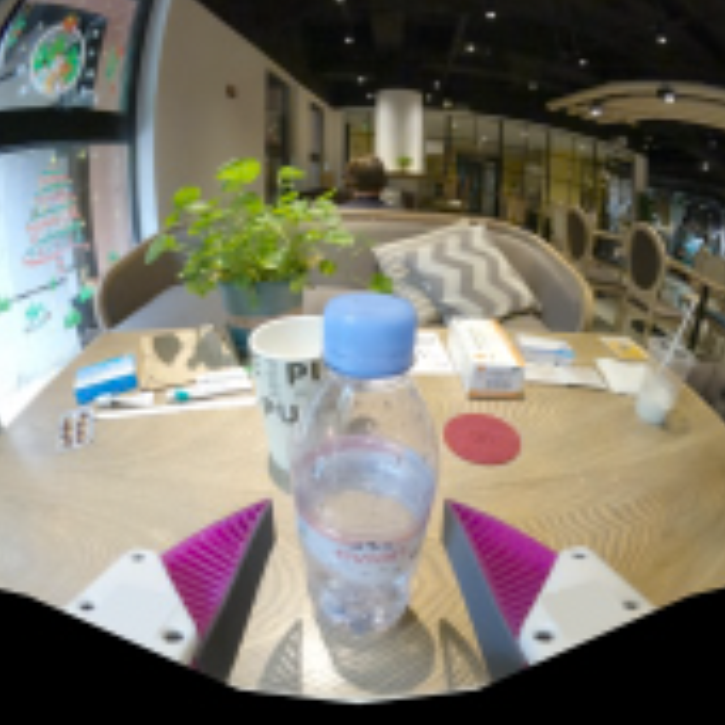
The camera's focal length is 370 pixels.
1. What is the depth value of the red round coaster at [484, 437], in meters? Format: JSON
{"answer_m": 0.398}
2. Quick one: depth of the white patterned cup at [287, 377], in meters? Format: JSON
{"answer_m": 0.287}
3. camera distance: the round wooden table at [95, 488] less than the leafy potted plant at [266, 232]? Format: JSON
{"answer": true}
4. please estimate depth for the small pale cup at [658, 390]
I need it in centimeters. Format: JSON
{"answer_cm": 39.2}
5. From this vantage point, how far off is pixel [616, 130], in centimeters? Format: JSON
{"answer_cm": 408.0}
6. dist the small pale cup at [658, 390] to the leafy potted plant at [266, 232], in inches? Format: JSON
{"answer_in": 23.3}
